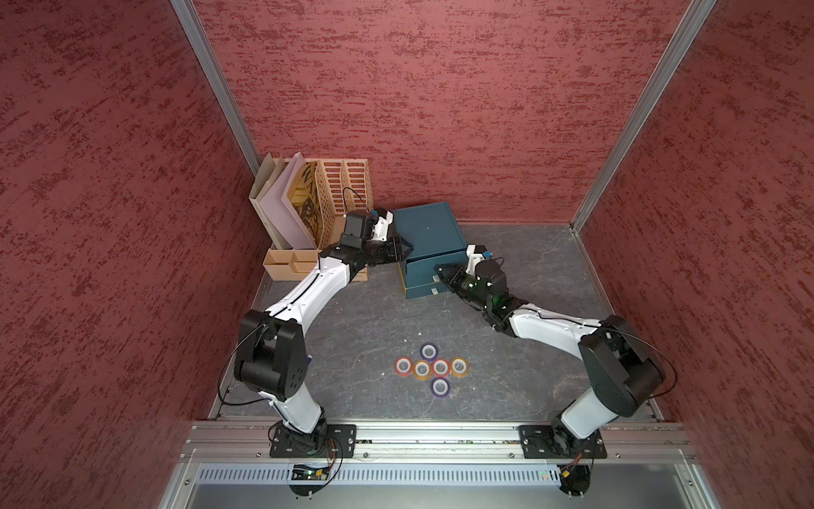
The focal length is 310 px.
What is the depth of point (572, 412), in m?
0.618
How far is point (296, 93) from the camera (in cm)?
87.9
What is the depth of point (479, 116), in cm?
92.6
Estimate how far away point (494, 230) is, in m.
1.226
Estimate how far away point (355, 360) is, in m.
0.888
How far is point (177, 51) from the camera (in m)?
0.718
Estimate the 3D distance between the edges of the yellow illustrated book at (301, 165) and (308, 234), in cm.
22.4
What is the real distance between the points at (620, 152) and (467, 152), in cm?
49.7
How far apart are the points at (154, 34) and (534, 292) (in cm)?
120.0
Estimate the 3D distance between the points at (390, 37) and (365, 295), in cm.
73.6
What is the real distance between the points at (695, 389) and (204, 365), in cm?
123.8
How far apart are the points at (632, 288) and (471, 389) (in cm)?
59.8
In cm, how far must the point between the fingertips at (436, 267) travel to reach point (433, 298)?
17.8
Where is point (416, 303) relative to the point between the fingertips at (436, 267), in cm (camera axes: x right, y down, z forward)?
-5.8, 12.5, 13.0
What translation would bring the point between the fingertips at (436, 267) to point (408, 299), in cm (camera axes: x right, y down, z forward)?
-8.5, 11.3, 13.2
